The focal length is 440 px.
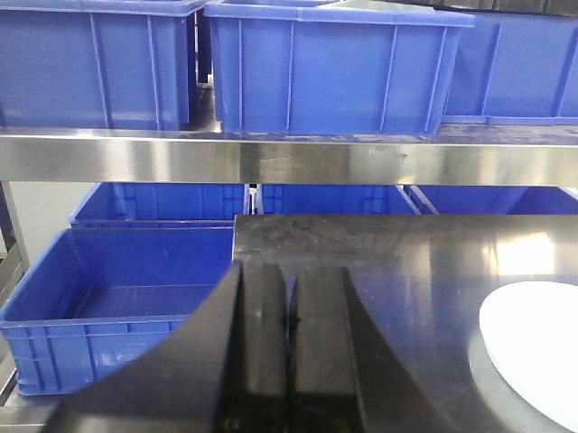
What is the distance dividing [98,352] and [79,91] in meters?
0.46

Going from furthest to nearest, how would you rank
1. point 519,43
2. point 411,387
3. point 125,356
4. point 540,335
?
point 125,356, point 519,43, point 540,335, point 411,387

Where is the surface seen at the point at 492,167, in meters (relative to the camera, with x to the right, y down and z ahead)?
(0.285, -0.039, 0.597)

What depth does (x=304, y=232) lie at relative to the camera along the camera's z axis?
1.838 ft

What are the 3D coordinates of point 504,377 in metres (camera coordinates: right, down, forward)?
(0.182, 0.146, 0.361)

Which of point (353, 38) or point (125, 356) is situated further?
point (125, 356)

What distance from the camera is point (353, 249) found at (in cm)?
52.9

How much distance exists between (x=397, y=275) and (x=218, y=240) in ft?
2.11

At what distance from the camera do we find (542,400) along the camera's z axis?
328 mm

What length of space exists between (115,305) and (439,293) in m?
0.81

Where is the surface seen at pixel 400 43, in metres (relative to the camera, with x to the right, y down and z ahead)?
(0.162, -0.203, 0.594)

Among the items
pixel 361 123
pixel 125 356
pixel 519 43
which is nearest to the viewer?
pixel 361 123

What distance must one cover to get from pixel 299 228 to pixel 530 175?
0.32 metres

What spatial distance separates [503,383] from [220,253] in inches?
31.19

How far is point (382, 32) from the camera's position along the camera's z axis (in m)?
0.58

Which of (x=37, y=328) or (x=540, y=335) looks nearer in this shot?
(x=540, y=335)

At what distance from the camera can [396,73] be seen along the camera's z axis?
61.3 centimetres

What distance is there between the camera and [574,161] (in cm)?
60.5

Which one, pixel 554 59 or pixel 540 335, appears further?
pixel 554 59

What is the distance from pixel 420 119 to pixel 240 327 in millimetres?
606

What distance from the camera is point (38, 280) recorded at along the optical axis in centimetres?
89.8

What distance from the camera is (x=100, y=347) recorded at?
0.77m

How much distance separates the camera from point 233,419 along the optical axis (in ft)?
0.24
